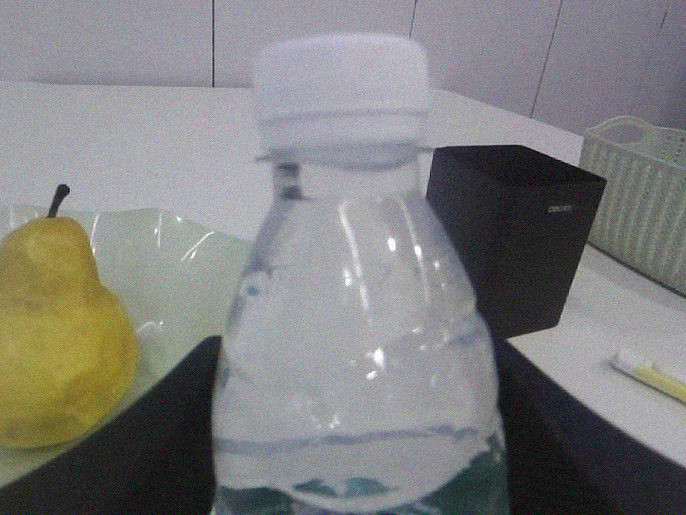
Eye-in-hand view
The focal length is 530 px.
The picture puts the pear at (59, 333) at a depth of twenty centimetres.
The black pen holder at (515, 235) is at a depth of twenty-nine centimetres.
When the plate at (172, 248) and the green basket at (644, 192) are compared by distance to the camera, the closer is the plate.
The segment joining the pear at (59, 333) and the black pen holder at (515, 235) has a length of twenty-three centimetres.
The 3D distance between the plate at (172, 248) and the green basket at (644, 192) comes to thirty-seven centimetres.
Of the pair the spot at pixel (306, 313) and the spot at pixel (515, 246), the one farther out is the spot at pixel (515, 246).
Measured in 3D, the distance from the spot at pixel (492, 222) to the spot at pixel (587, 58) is one hundred twenty-five centimetres.
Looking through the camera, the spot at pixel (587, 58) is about one hundred thirty-four centimetres away.
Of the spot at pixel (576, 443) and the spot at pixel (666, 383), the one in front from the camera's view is the spot at pixel (576, 443).
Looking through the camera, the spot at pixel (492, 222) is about thirty centimetres away.
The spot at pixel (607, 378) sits thirty-one centimetres from the camera.
